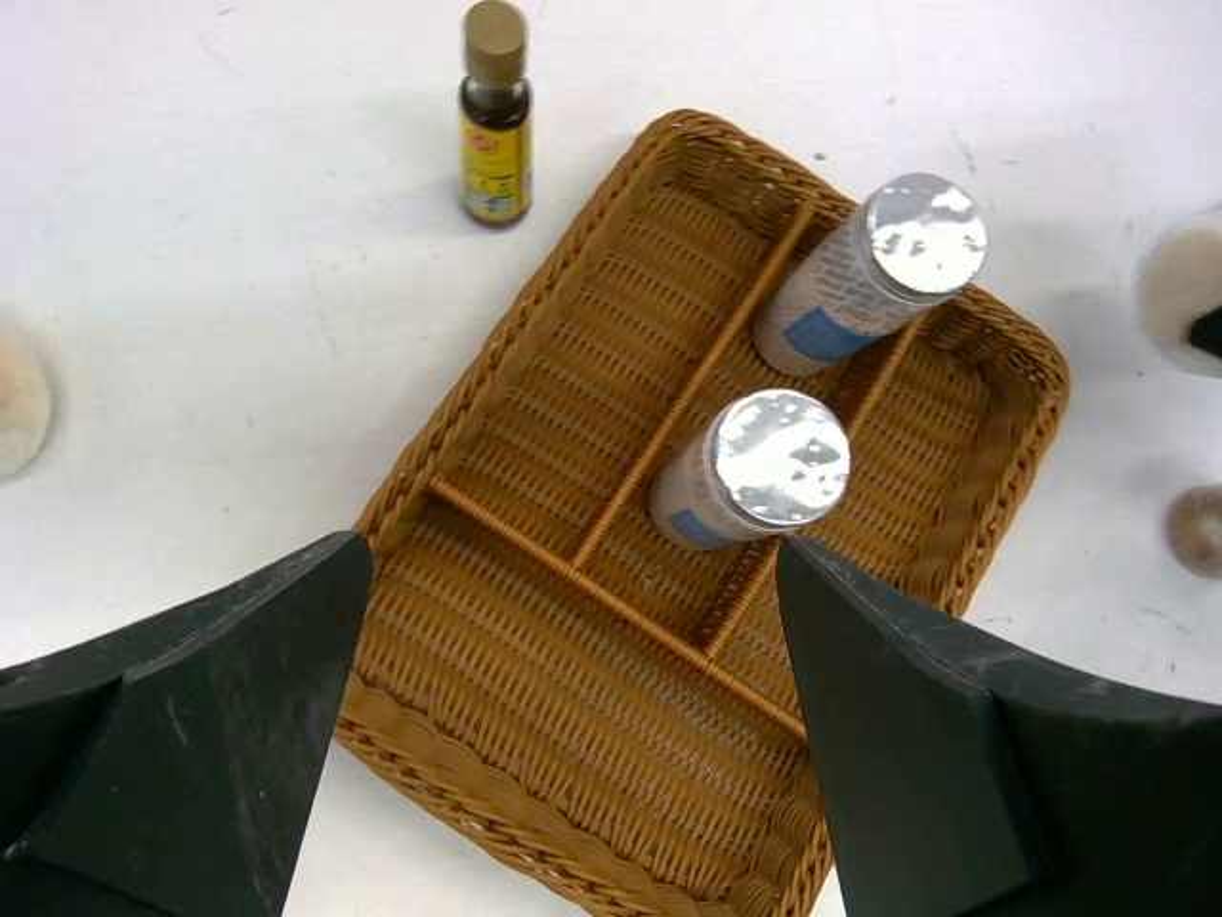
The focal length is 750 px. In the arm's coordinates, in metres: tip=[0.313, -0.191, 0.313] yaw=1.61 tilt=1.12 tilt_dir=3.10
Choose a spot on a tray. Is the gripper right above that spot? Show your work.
Tray: at (554, 707)
Spot straight below the gripper: (509, 606)
Gap right in the image ≈ 0.027 m
Gap up in the image ≈ -0.056 m
Image right, in the arm's axes = (cos(yaw), sin(yaw)) = (cos(1.61), sin(1.61)) = (-0.039, 0.999)
Image up, in the arm's axes = (-sin(yaw), cos(yaw)) = (-0.999, -0.039)
Move = gap right · image right + gap up · image up = 0.027 · (-0.039, 0.999) + (-0.056) · (-0.999, -0.039) = (0.055, 0.029) m
Target = tip + move = (0.313, -0.191) + (0.055, 0.029) = (0.368, -0.162) m
Length of the move = √(0.055² + 0.029²) = 0.062 m
Lined up (within 0.02 m)? 0.062 ≥ 0.02, so no
